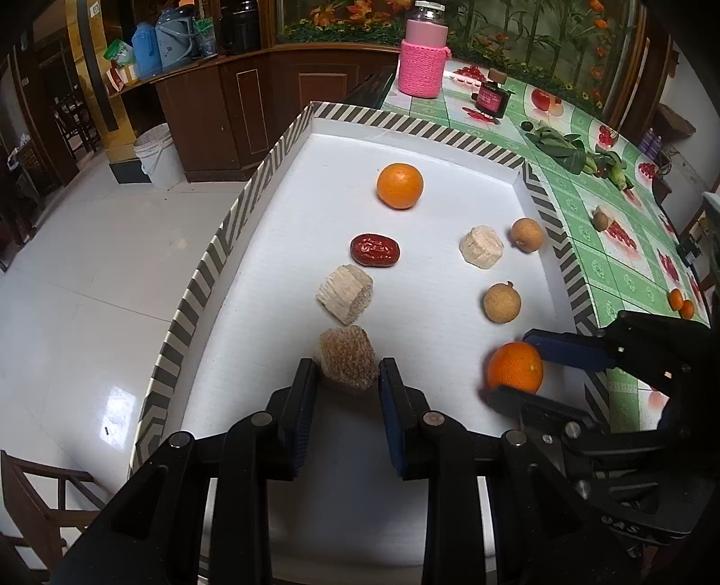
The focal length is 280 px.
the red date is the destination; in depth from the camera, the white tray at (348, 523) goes farther
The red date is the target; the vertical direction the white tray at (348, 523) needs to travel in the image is up.
